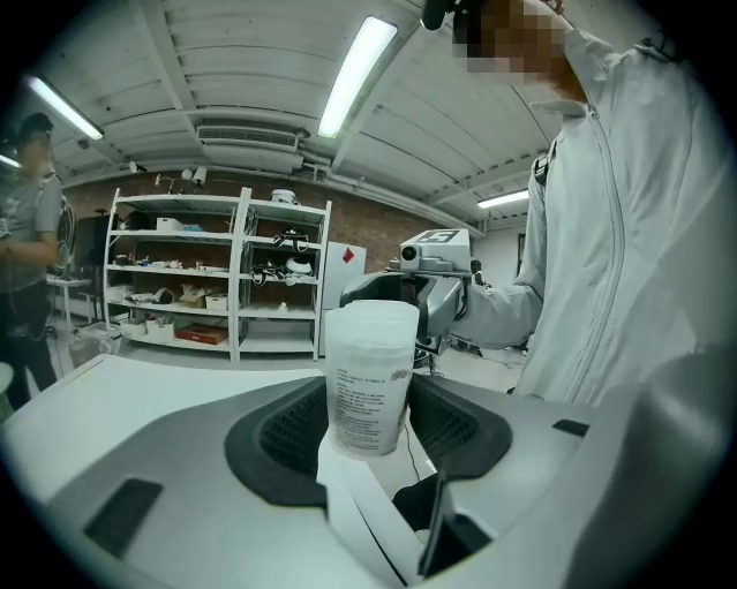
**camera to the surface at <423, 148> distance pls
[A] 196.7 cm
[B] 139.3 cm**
A

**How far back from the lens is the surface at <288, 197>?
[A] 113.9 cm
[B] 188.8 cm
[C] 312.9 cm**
B

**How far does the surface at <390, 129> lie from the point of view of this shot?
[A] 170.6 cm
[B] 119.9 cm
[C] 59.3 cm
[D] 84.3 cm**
A

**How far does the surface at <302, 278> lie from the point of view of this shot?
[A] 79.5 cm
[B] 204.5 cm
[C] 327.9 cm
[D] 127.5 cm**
B

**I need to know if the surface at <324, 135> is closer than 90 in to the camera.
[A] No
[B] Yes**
B

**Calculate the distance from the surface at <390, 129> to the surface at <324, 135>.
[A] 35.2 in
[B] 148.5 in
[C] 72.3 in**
A

